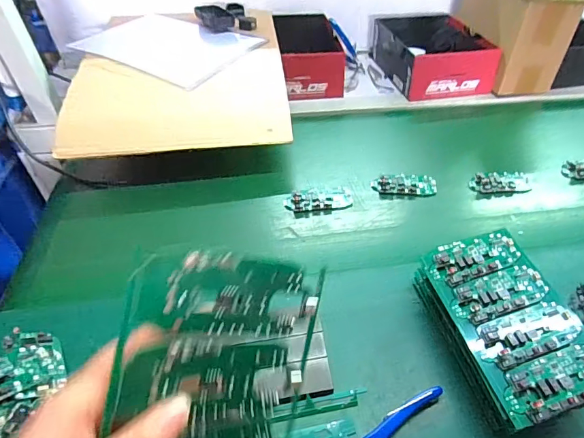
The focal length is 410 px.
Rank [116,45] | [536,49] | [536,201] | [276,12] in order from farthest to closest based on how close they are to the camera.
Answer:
[276,12] → [116,45] → [536,49] → [536,201]

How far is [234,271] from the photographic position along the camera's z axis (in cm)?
22.7

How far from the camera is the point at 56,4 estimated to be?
3.021 feet

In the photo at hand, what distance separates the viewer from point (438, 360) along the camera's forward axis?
407 millimetres

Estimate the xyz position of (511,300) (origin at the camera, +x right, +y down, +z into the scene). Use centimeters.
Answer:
(21.9, 8.1, 37.9)

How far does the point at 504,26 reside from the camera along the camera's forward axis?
0.763m

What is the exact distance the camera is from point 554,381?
31.9cm

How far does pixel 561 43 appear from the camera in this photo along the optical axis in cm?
74.0

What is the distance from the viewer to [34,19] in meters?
0.936

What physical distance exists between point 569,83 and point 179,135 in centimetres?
95.8

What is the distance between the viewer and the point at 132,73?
29.00 inches

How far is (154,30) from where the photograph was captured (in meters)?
0.898

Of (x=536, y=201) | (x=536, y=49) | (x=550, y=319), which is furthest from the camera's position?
(x=536, y=49)

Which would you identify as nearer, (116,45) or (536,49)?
(536,49)

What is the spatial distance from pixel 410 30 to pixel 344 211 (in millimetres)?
492

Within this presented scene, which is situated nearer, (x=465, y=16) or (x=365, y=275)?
(x=365, y=275)

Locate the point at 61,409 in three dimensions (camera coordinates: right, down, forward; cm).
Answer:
(-10.7, 9.0, 20.1)

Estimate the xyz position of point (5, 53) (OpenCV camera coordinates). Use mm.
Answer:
(-436, -253, 712)

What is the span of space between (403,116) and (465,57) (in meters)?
0.161

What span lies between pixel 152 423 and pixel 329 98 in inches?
29.30

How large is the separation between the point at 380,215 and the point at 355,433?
1.024 ft

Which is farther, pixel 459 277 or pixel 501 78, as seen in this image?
pixel 501 78

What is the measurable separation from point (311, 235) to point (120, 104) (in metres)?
0.372
